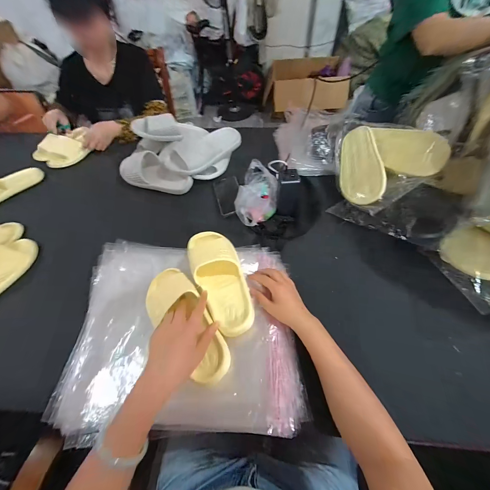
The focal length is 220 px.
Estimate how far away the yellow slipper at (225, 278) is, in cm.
45.7
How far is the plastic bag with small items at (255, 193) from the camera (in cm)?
60.3
